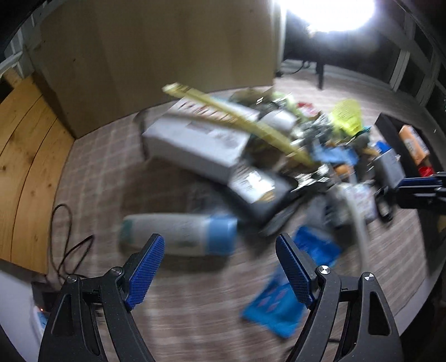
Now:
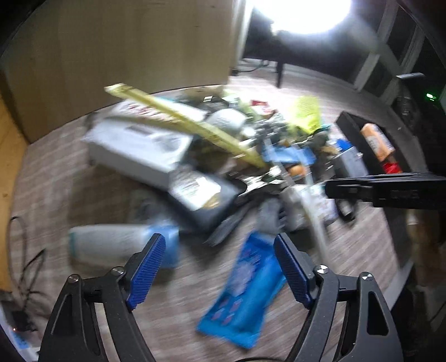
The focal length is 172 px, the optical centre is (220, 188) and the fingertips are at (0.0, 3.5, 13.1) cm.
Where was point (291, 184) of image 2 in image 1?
[337, 183]
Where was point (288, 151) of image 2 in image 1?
[334, 152]
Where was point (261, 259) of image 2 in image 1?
[308, 251]
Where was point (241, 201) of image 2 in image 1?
[293, 196]
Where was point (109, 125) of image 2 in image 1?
[169, 122]
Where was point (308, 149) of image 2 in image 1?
[351, 150]
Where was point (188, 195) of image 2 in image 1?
[246, 189]
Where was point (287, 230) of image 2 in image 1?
[332, 225]
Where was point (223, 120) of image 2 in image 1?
[275, 121]
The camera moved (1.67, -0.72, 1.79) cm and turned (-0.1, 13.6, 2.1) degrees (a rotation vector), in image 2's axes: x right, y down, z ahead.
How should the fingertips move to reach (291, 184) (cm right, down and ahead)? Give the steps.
Match in image 1: (337, 183)
Lens distortion: too large to triangulate
Estimated depth ≈ 20.7 cm
Right of the camera ≈ 9.1 cm
Down from the camera ≈ -0.4 cm
Offset = (right, down, depth) - fingertips = (9.1, -0.4, 20.7) - (0.0, 3.5, 13.1) = (9.1, -3.9, 7.6) cm
If I closed now, would that point be between the fingertips? no
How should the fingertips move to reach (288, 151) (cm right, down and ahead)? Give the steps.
Match in image 1: (334, 152)
Lens distortion: too large to triangulate
Estimated depth ≈ 22.4 cm
Right of the camera ≈ 9.5 cm
Down from the camera ≈ -5.2 cm
Offset = (right, down, depth) - fingertips = (9.5, -5.2, 22.4) - (0.0, 3.5, 13.1) = (9.5, -8.7, 9.3) cm
If I closed now, would that point be between the fingertips? no
